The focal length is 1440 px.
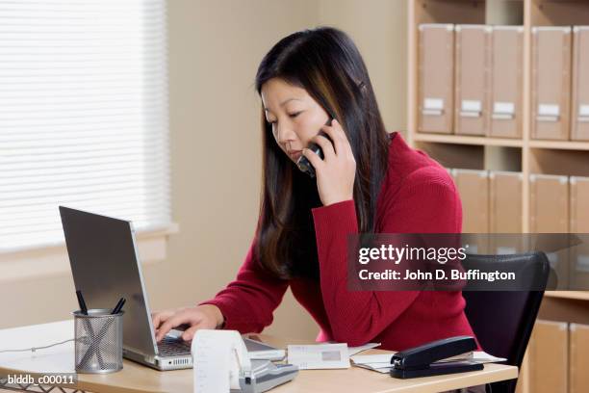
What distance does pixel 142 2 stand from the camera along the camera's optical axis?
559cm

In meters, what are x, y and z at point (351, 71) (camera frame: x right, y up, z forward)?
(0.13, 0.29, 3.30)

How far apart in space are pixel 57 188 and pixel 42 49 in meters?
0.51

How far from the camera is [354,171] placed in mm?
3194

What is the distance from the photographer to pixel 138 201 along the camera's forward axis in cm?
566

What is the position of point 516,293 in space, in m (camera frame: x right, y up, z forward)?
(0.54, -0.24, 3.52)

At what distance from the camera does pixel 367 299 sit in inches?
121

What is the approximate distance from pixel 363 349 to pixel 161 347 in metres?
0.44

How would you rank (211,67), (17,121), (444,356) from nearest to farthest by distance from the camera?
(444,356) < (17,121) < (211,67)

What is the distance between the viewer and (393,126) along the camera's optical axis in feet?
21.0

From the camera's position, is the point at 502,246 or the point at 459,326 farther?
the point at 502,246

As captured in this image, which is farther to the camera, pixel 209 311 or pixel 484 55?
pixel 484 55

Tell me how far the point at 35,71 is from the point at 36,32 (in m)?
0.14

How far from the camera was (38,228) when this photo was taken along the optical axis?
17.0 ft

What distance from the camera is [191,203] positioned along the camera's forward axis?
5.95 m

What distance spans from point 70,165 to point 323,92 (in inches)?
89.6

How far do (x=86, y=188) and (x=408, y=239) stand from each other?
2.46 metres

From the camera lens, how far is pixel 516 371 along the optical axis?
9.51 ft

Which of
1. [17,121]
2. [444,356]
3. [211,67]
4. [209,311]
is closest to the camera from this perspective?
[444,356]

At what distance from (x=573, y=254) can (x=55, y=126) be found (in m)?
1.94

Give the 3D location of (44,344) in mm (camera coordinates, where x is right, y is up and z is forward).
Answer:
(-571, -338, 3290)

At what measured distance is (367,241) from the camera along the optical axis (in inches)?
128

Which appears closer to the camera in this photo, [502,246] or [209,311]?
[209,311]
